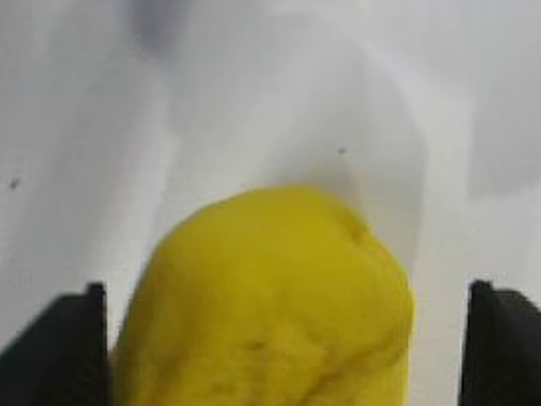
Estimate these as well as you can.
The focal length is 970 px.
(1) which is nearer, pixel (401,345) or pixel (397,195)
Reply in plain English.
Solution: Pixel (401,345).
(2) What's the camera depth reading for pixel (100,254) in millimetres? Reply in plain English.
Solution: Pixel (100,254) sits about 181 mm away.
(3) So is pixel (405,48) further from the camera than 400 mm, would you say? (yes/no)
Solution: no
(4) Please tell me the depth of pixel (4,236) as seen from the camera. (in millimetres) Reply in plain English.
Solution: I'd estimate 185 mm.
